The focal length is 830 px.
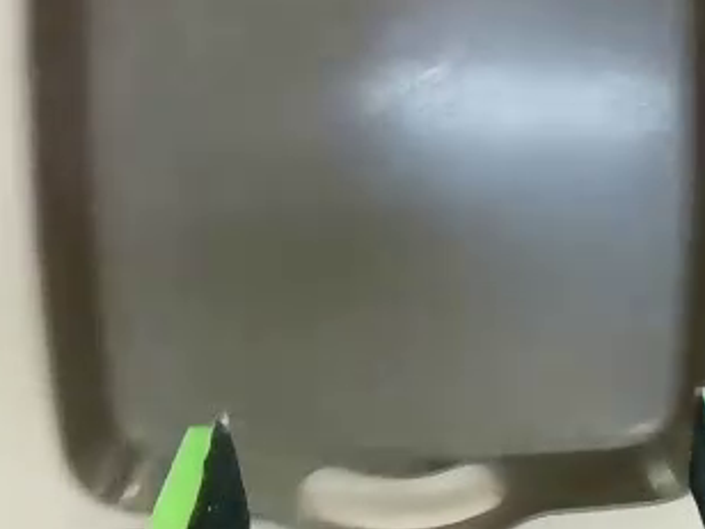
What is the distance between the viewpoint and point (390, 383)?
357mm

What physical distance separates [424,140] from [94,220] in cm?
14.1

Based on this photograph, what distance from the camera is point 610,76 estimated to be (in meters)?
0.325

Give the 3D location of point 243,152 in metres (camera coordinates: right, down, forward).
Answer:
(-0.044, -0.045, 0.332)

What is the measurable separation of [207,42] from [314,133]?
57 mm

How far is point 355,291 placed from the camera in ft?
1.138

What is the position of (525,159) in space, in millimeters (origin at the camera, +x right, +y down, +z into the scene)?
(71, -43, 333)

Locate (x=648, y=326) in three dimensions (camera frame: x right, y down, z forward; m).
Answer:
(0.130, 0.029, 0.351)

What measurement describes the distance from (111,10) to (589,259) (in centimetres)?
22.6

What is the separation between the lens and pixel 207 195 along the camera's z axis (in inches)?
13.26

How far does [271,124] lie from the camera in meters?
0.330

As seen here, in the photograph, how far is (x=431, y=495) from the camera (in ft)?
1.214

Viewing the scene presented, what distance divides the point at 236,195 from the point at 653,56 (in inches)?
7.20

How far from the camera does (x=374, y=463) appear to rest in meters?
0.367

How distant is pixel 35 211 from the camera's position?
314mm

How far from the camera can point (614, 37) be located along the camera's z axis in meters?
0.321

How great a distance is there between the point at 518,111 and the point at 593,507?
7.10 inches

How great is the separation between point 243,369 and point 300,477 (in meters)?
0.057
